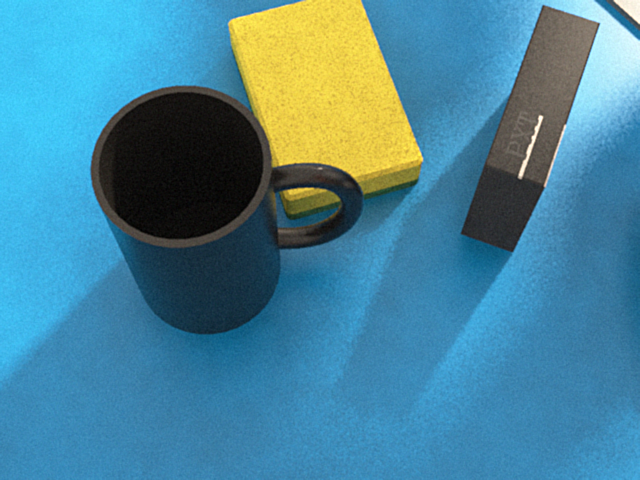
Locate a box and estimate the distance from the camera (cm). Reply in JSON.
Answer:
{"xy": [530, 128], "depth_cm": 41.9}

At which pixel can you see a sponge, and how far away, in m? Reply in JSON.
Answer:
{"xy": [325, 98], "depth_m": 0.479}

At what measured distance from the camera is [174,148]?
42.7 centimetres

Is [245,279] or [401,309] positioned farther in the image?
[401,309]

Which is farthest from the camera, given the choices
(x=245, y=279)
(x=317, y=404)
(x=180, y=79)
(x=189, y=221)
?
(x=180, y=79)

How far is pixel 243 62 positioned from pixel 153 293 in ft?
0.42

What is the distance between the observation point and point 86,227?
0.48 meters

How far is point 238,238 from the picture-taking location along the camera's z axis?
0.38 metres

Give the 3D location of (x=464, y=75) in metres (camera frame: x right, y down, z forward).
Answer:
(0.073, -0.083, 0.514)

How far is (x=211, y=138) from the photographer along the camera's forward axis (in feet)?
1.38

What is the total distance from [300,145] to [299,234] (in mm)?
47

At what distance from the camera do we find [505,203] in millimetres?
435

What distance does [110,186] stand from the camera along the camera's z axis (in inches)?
15.63

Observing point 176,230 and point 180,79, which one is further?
point 180,79

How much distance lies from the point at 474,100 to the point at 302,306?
0.14 m

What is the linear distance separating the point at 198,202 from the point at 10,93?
0.380 feet

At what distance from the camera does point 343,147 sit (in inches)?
18.48

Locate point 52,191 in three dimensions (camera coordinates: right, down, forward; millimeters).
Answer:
(-129, -23, 488)

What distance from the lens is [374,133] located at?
47.2 cm
